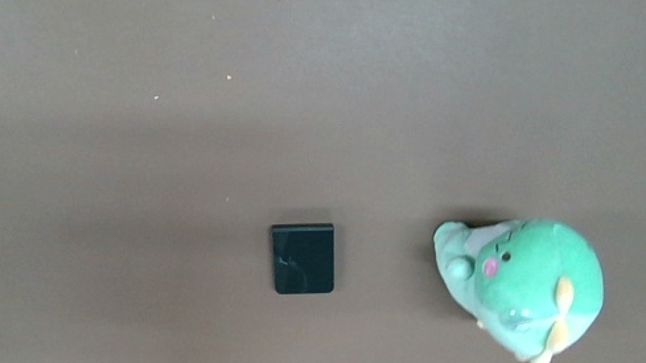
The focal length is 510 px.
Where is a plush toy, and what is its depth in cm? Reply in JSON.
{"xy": [529, 276], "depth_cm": 42.5}
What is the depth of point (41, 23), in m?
0.544
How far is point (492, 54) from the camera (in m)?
0.519
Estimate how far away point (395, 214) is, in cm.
58.6
